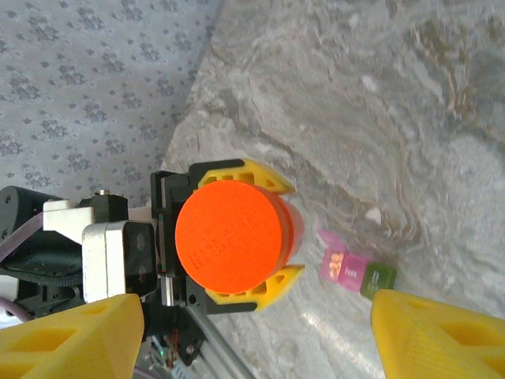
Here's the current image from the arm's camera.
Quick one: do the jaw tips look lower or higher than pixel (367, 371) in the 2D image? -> higher
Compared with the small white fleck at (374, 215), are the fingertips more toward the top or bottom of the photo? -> bottom
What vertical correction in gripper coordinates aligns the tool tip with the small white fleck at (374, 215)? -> down by 11.8 centimeters
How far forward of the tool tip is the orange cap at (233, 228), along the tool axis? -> 4.4 centimeters
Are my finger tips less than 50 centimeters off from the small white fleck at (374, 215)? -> yes
